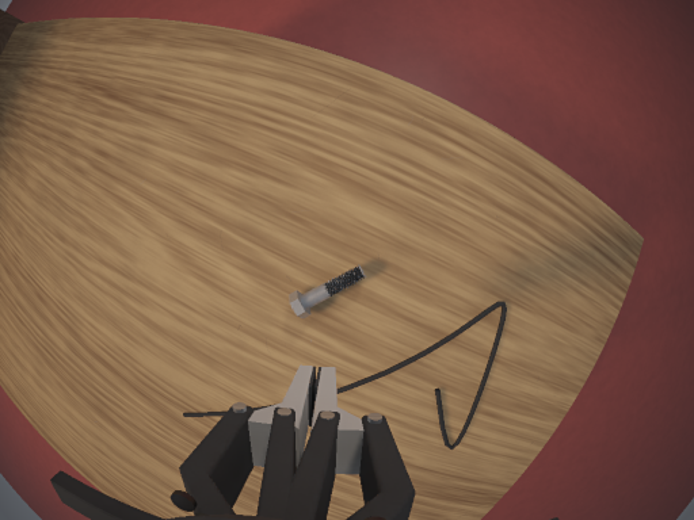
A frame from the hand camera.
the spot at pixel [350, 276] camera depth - 0.22 metres
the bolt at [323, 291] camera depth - 0.22 metres
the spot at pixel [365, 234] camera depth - 0.23 metres
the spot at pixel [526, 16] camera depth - 0.88 metres
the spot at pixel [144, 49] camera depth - 0.23 metres
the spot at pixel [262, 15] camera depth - 0.94 metres
